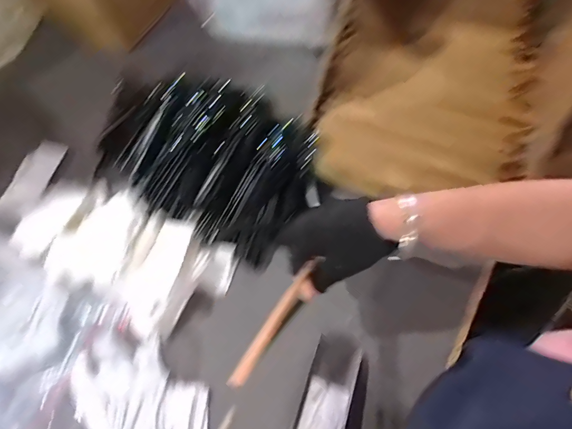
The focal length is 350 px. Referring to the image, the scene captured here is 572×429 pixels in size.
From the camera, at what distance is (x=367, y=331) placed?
45.9 cm

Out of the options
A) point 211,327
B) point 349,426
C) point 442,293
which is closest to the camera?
point 349,426

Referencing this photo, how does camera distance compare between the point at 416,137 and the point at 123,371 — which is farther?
the point at 416,137

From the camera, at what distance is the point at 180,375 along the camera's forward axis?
0.43 metres

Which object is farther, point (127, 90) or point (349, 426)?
point (127, 90)

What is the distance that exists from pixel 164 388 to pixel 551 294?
18.93 inches

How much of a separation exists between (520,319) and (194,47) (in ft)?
2.12

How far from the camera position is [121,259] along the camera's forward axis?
45.5cm

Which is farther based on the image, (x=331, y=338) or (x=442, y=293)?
(x=442, y=293)

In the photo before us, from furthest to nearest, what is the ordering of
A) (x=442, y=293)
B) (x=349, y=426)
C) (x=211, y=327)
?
(x=442, y=293)
(x=211, y=327)
(x=349, y=426)

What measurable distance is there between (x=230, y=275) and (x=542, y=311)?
39.0 centimetres

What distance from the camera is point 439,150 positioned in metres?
0.48

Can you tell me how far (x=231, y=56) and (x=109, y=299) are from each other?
1.478 feet

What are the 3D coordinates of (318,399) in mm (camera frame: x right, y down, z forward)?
(37, 217, 421)

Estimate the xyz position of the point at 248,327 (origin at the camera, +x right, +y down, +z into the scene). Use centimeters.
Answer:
(-4.9, 14.5, 45.2)

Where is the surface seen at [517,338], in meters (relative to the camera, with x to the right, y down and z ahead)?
(0.291, 0.156, 0.467)

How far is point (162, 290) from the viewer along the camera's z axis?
45.8cm

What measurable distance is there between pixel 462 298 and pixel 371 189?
0.628 ft

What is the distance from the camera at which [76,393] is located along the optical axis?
420mm

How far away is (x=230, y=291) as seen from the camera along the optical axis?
1.535ft

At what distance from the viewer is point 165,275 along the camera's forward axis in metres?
0.46

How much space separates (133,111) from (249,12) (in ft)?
0.80

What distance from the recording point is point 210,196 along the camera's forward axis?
0.48 m
